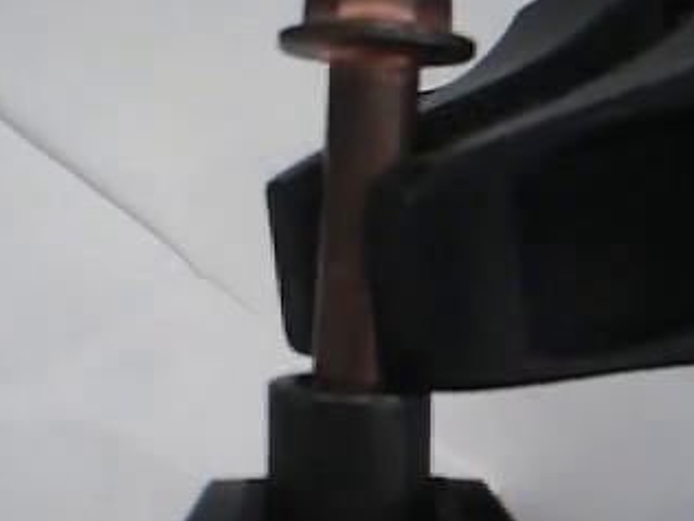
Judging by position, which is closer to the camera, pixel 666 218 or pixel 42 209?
pixel 666 218

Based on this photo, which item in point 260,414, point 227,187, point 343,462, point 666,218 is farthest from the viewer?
point 227,187

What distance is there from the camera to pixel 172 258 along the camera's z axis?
77.2cm

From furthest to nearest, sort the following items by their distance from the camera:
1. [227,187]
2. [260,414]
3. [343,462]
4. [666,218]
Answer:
[227,187], [260,414], [666,218], [343,462]

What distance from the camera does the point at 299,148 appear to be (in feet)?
2.38

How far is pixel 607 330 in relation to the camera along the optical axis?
0.419 ft

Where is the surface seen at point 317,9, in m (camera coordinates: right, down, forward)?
(-0.003, -0.026, 0.112)

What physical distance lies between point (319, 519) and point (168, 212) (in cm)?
67.5

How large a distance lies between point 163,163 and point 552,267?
65.8 cm

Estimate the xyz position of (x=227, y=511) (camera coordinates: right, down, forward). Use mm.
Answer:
(-12, 24, 104)

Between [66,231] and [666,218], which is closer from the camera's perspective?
[666,218]

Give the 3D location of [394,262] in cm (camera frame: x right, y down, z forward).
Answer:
(0.5, 0.0, 11.3)

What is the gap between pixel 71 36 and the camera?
0.75m

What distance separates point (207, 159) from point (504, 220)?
64.4 cm

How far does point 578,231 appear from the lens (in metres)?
0.12

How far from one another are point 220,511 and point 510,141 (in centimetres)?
4.9

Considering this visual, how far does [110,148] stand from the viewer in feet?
2.52

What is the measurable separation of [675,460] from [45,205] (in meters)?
0.45

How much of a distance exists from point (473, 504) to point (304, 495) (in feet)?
0.06

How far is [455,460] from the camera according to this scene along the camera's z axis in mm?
745

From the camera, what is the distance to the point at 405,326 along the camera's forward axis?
0.11m

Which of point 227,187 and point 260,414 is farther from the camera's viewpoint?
point 227,187

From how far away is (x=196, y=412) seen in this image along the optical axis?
63.2 cm
